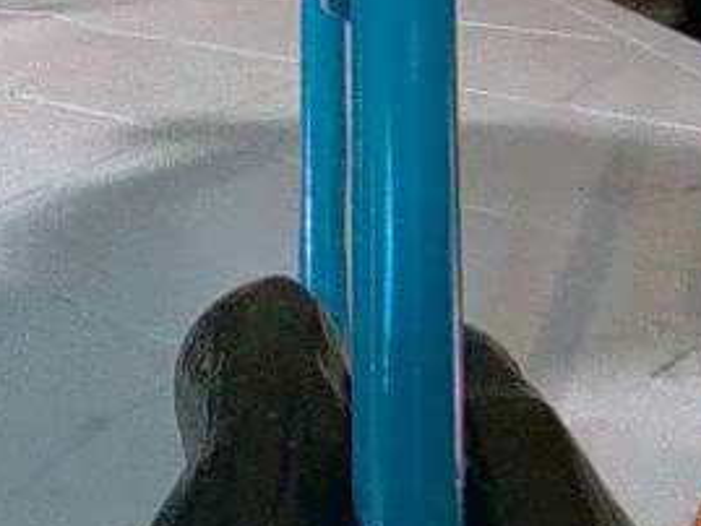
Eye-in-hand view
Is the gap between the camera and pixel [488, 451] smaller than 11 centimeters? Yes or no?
Yes.
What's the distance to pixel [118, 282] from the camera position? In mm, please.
The camera is 279 millimeters from pixel [118, 282].
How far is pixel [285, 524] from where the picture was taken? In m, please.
0.062 meters.
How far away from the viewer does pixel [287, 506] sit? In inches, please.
Close to 2.5 inches.
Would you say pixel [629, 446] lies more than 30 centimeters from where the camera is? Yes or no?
No.
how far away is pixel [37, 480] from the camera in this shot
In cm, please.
19.7 centimeters, roughly.
